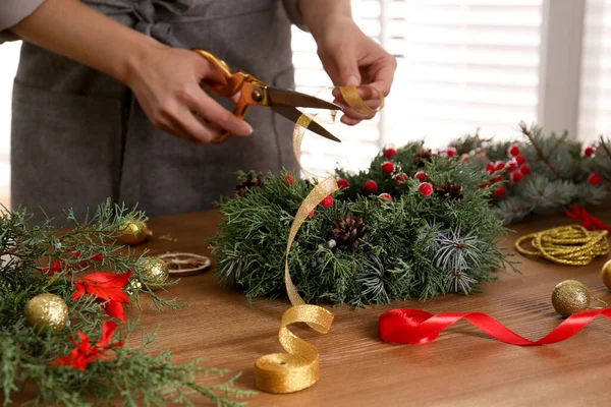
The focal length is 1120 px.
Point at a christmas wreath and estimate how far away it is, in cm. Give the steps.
Position in the image: (365, 232)
Edges: (210, 242), (501, 222)
Size in the image = sqrt((501 - 210)^2 + (242 - 222)^2) = 292 px
True size ≈ 34.2 cm
Distance from the camera = focal length * true size / size in the image = 1120 * 34.2 / 292 = 131.2 cm
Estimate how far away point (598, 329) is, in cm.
121.1
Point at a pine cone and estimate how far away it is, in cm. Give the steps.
Position in the image: (349, 232)
Edges: (343, 249), (354, 216)
Size in the image = sqrt((354 - 343)^2 + (249 - 216)^2) = 35 px
True size ≈ 4.1 cm
Distance from the camera = focal length * true size / size in the image = 1120 * 4.1 / 35 = 131.2 cm
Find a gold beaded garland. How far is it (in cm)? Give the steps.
Position in the image: (566, 244)
Edges: (515, 245), (608, 244)
Size in the image = sqrt((608 - 515)^2 + (245 - 244)^2) = 93 px
True size ≈ 12.2 cm
Distance from the camera = focal length * true size / size in the image = 1120 * 12.2 / 93 = 146.9 cm
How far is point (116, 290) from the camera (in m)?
1.236
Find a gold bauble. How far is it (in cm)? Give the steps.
Position in the image: (47, 312)
Edges: (25, 310), (67, 315)
Size in the image = sqrt((67 - 25)^2 + (315 - 310)^2) = 42 px
True size ≈ 4.1 cm
Distance from the camera = focal length * true size / size in the image = 1120 * 4.1 / 42 = 109.3 cm
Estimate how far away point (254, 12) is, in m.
1.860
